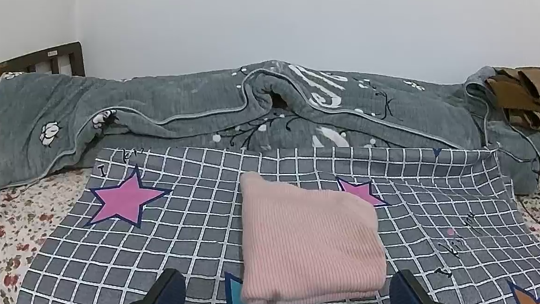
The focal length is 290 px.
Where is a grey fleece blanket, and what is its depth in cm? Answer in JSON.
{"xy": [47, 124], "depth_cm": 56.3}
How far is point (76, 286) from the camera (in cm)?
31.8
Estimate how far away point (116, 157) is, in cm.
55.8
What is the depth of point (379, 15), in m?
0.831
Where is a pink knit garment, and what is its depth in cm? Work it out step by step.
Location: (311, 246)
Opposite edges: (242, 240), (379, 239)
Size in the image = √((379 - 242)² + (240 - 239)²) = 137 px
Physical size ≈ 18.5 cm
Distance from the camera = focal length × physical size / size in the image = 290 × 18.5 / 137 = 39.2 cm
